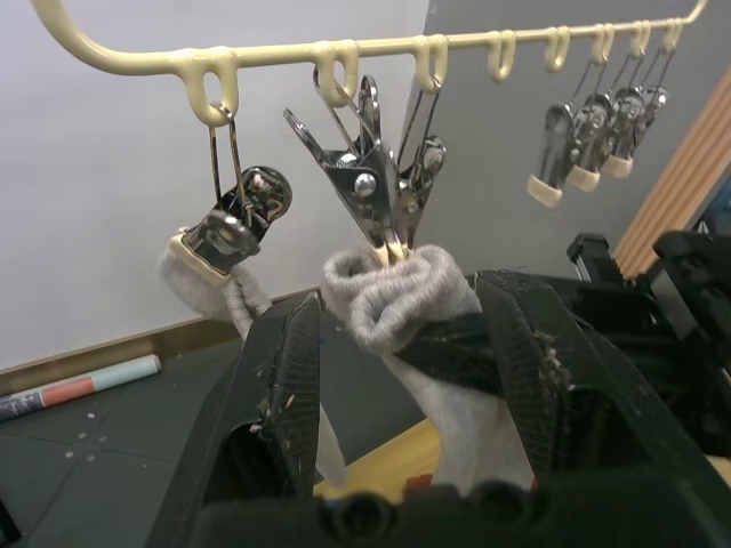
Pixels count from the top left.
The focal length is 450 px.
Estimate how far from the lens the surface at (214, 57) is.
0.102 metres.
Measure how far the surface at (223, 72) and the surface at (106, 344) are from each other.
0.985 metres.
How far is the surface at (106, 344) from me, looking through this camera?
0.923 metres.
The surface at (423, 22): more than 0.7 metres from the lens or not?
Yes.
